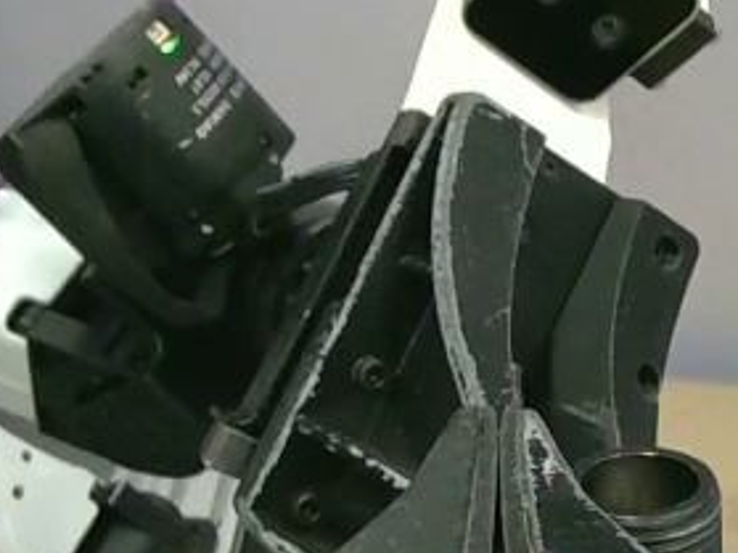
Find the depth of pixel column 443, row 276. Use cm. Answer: Looks like 19.9 cm.
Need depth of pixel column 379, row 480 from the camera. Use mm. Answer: 202 mm.
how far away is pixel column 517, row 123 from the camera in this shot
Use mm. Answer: Pixel column 517, row 123 sits about 218 mm away.
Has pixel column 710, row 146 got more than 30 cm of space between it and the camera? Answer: yep
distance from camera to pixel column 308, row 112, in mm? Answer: About 687 mm from the camera.
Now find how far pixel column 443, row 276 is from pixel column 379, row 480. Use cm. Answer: approx 4.1 cm
